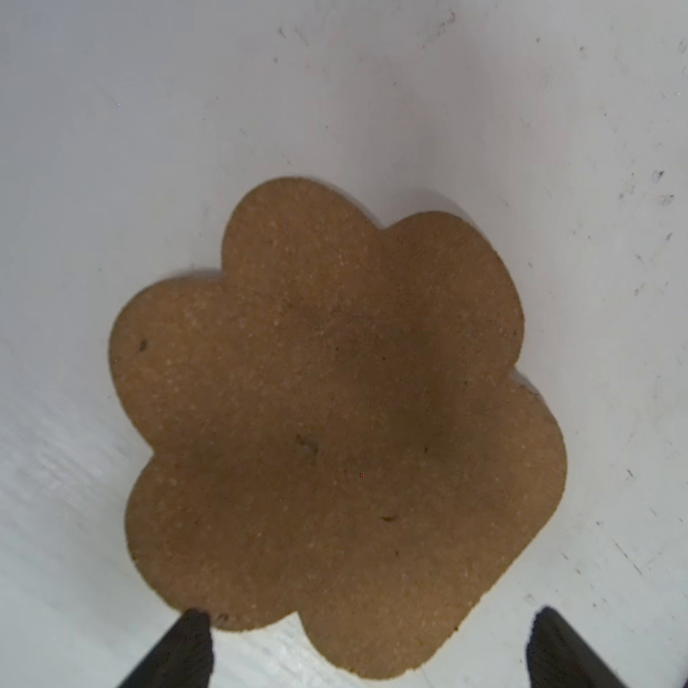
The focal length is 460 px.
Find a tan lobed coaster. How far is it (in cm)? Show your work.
Location: (330, 428)
Opposite edges: (109, 344), (561, 499)
Apparent size = √((561 − 109)² + (499 − 344)²) = 478 px
Real size ≈ 12.9 cm
Depth = focal length × real size / apparent size = 460 × 12.9 / 478 = 12.4 cm
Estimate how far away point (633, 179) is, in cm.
14.5
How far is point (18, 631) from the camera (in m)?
0.110
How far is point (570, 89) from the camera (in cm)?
13.6
